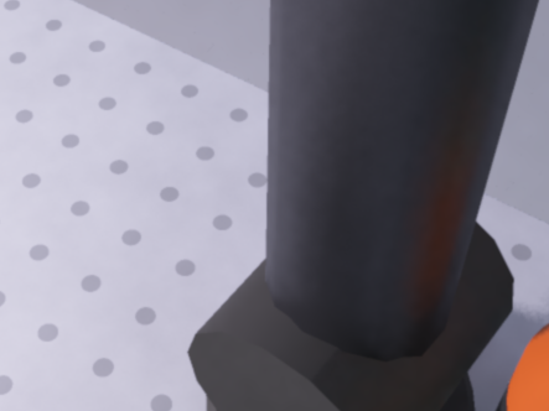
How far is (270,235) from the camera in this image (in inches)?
15.11

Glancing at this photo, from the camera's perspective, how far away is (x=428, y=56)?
27.0cm

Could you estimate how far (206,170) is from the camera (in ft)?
2.039

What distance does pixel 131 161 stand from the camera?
2.045 feet

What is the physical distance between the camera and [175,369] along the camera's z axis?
0.538m

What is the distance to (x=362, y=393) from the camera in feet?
1.280

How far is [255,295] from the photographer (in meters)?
0.415
